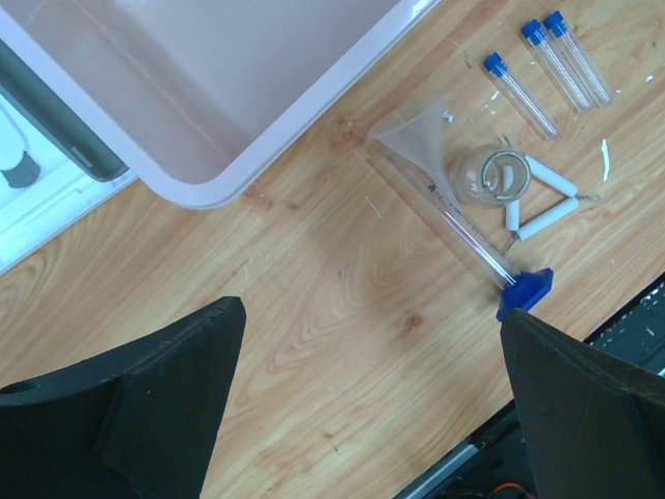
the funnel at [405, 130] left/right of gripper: right
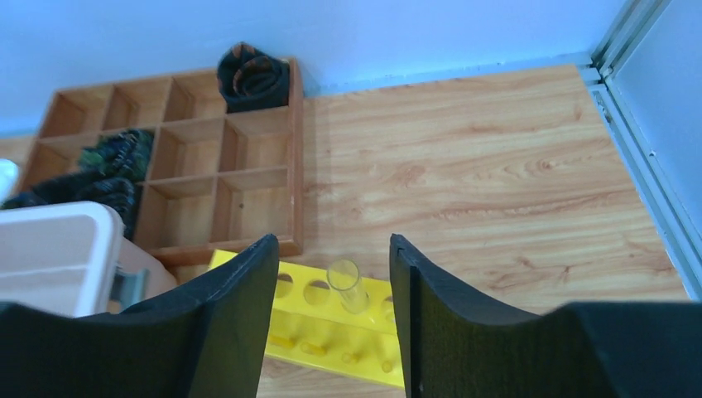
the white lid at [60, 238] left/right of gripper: left
